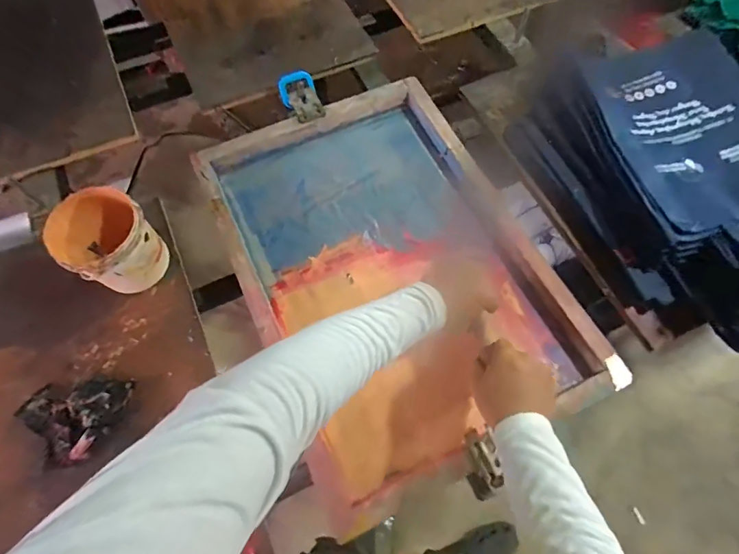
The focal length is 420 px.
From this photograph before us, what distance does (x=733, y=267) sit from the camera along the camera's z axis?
0.581 metres

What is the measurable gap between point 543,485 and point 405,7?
105.2 centimetres

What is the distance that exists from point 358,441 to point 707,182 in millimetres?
683

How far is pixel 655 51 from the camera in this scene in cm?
80.5

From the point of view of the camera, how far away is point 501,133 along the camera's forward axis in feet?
2.739

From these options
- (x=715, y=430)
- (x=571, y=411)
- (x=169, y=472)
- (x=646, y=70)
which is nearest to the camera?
(x=169, y=472)

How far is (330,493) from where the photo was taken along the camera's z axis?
54.8cm

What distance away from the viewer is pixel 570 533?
0.351 meters

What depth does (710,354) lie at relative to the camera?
1467 millimetres

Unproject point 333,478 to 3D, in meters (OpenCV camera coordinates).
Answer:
(-0.048, 0.268, 0.554)

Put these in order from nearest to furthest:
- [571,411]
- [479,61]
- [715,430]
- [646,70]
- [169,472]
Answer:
[169,472], [571,411], [646,70], [479,61], [715,430]

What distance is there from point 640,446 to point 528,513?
1.422 meters

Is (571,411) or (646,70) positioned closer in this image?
(571,411)

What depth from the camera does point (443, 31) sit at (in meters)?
0.983

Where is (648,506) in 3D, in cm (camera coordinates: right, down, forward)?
(92.5, 75.9, 137.7)

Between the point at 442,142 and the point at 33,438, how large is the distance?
2.614 ft

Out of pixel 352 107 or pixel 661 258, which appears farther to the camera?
pixel 352 107

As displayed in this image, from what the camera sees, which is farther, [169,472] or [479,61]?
[479,61]

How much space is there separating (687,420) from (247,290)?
163.5cm

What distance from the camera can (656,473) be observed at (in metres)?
1.406

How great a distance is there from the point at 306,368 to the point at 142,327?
1.348 ft

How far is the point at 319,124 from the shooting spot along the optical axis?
79.2 cm

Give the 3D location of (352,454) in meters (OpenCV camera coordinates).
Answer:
(-0.023, 0.241, 0.566)
